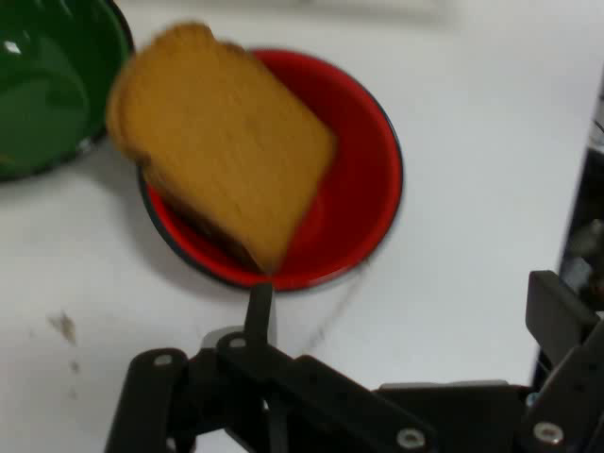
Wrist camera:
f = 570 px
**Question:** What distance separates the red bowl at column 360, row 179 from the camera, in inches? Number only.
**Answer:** 14.8

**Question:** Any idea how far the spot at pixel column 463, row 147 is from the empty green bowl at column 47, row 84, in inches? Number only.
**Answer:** 11.6

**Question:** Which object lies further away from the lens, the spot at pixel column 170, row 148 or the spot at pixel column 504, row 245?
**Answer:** spot at pixel column 504, row 245

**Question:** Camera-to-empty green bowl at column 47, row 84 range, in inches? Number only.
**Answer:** 15.2

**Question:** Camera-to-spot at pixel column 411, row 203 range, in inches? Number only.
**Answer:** 16.0

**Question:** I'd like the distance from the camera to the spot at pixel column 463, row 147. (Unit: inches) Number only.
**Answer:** 16.8

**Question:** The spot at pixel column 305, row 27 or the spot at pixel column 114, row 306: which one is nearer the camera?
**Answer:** spot at pixel column 114, row 306

